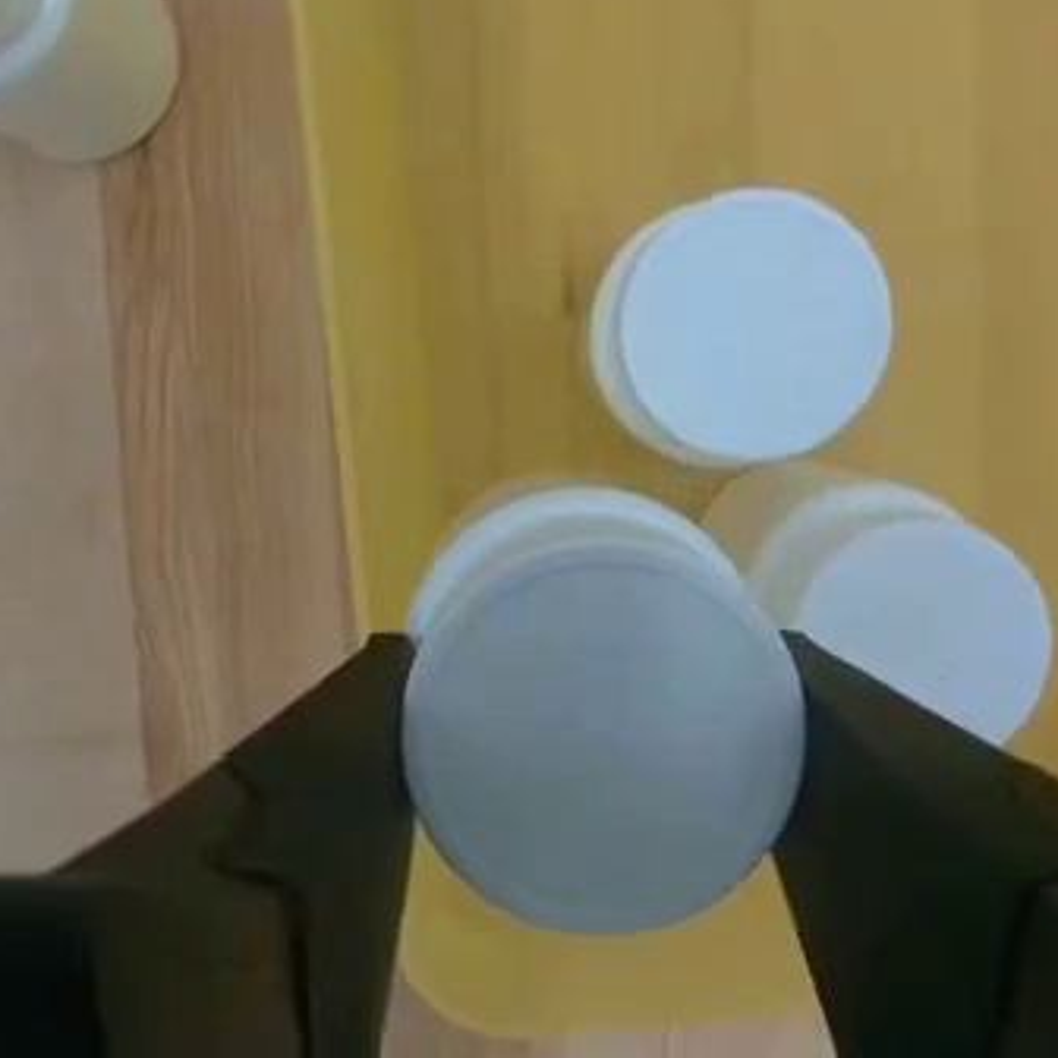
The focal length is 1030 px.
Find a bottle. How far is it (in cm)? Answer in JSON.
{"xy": [4, 17], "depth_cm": 14.5}
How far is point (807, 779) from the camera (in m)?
0.088
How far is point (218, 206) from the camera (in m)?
0.205
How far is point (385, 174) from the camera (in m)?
0.201
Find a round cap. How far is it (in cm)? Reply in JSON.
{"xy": [754, 297], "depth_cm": 13.3}
